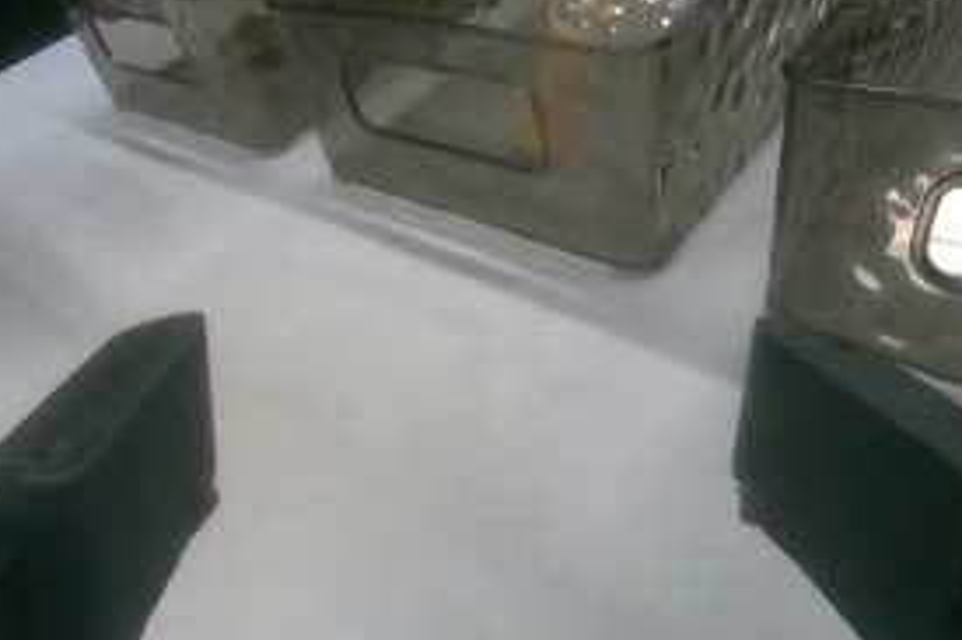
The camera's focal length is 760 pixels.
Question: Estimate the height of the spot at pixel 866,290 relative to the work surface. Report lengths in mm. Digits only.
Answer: 24

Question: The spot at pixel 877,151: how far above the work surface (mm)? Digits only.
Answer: 64

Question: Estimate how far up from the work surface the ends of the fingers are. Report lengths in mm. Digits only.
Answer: 87

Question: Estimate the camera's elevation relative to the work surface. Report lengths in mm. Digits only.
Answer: 168

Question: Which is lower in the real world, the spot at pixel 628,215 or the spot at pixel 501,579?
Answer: spot at pixel 501,579

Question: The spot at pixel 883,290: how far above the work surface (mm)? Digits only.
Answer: 26

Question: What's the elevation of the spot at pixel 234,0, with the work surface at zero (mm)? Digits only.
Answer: 69

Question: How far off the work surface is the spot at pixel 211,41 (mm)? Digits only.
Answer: 56

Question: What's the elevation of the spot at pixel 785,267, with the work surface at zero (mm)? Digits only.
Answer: 22

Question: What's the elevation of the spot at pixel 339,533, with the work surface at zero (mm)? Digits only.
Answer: 0

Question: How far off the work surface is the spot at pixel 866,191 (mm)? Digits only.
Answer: 52

